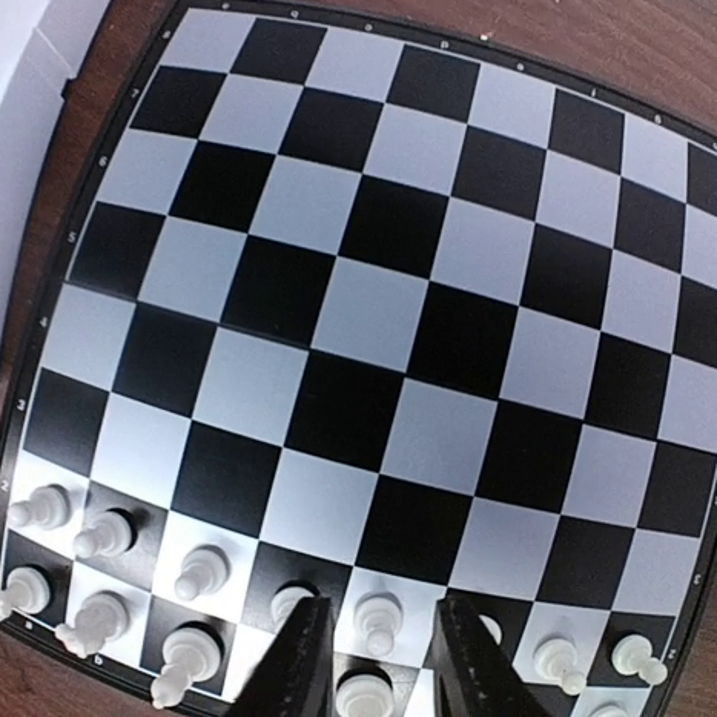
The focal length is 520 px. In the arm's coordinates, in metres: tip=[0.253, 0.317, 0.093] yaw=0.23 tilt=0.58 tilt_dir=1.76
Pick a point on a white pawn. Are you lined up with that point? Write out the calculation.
White pawn: pixel (378, 622)
Where the gripper would land: (377, 550)
Error right in the image ≈ 0.000 m
Error up in the image ≈ -0.026 m
Image right, in the arm's axes = (cos(yaw), sin(yaw)) = (cos(0.23), sin(0.23)) = (0.974, 0.228)
Image up, in the arm's axes = (-sin(yaw), cos(yaw)) = (-0.228, 0.974)
Move = error right * image right + error up * image up = 0.000 * (0.974, 0.228) + (-0.026) * (-0.228, 0.974) = (0.006, -0.025) m
New position = tip + move = (0.253, 0.317) + (0.006, -0.025) = (0.259, 0.292) m
Length of the move = sqrt(0.006^2 + (-0.025)^2) = 0.026 m
Lined up (within 0.02 m)? 0.026 >= 0.02, so no
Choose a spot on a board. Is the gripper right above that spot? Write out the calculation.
Board: pixel (459, 181)
Where the gripper would land: (377, 550)
Error right in the image ≈ 0.031 m
Error up in the image ≈ 0.123 m
Image right, in the arm's axes = (cos(yaw), sin(yaw)) = (cos(0.23), sin(0.23)) = (0.974, 0.228)
Image up, in the arm's axes = (-sin(yaw), cos(yaw)) = (-0.228, 0.974)
Move = error right * image right + error up * image up = 0.031 * (0.974, 0.228) + 0.123 * (-0.228, 0.974) = (0.002, 0.127) m
New position = tip + move = (0.253, 0.317) + (0.002, 0.127) = (0.255, 0.444) m
Length of the move = sqrt(0.002^2 + 0.127^2) = 0.127 m
Lined up (within 0.02 m)? 0.127 >= 0.02, so no
